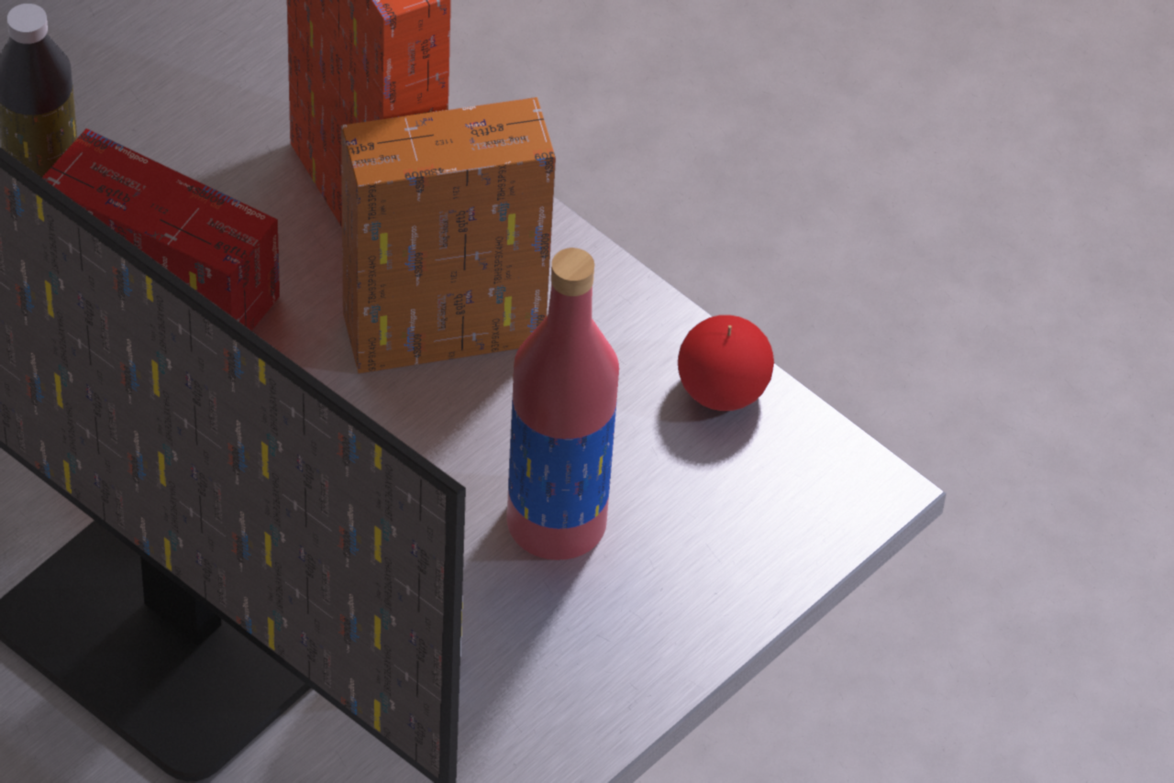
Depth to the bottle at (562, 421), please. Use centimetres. 279 centimeters.
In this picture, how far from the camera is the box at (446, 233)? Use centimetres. 292 centimeters.
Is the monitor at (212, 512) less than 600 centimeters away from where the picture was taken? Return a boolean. True
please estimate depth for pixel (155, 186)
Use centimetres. 301 centimeters.
